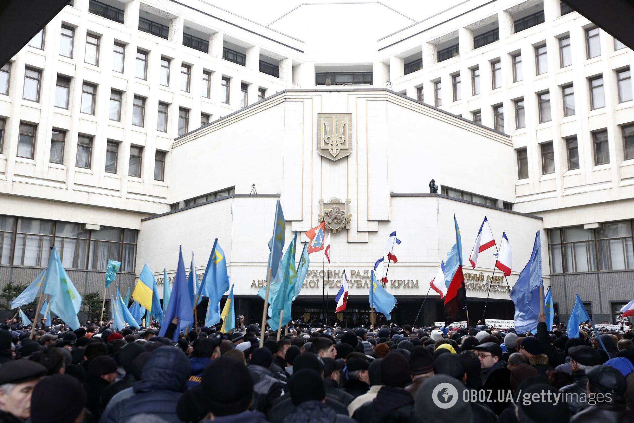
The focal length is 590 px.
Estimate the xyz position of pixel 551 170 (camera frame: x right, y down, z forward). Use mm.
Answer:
(14242, -2494, 35656)

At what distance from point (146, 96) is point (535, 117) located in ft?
80.0

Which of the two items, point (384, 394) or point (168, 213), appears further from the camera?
point (168, 213)

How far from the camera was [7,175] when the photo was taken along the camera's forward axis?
3158cm

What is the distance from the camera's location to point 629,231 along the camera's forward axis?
32625 mm

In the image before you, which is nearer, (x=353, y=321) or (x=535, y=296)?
(x=535, y=296)

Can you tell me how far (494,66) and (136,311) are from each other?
29364mm

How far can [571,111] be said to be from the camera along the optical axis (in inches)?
1390

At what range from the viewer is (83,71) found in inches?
1369

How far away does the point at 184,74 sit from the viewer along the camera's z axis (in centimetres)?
3972

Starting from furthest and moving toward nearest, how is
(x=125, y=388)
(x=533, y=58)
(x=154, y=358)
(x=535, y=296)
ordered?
(x=533, y=58) > (x=535, y=296) > (x=125, y=388) > (x=154, y=358)

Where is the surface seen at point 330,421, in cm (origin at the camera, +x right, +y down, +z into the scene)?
(9, 136, 379)

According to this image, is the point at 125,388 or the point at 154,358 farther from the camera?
the point at 125,388

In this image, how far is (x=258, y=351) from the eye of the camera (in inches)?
238

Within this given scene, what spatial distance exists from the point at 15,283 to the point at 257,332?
24.7 meters

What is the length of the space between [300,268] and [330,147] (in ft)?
47.5

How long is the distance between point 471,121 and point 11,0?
2931 cm

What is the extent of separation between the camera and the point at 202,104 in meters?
40.0

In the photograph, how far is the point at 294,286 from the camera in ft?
48.0

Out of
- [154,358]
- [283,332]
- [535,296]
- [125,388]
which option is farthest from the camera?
[283,332]

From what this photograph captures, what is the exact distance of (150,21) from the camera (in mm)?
39656

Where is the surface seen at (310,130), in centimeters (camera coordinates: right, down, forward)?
(-35, -416, 3017)

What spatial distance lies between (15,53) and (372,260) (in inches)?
822
